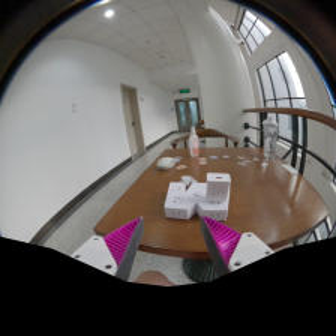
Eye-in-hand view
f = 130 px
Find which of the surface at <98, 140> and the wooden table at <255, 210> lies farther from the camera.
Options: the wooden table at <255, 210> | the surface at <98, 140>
the surface at <98, 140>
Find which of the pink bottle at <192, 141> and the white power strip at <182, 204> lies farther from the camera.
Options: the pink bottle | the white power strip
the pink bottle
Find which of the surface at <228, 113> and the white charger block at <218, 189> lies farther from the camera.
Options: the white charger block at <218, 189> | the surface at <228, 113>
the surface at <228, 113>
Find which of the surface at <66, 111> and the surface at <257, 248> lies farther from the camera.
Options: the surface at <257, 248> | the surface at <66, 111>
the surface at <66, 111>
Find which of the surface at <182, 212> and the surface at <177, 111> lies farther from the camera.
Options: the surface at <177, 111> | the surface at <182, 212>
the surface at <177, 111>
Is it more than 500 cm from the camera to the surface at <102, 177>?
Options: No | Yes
No
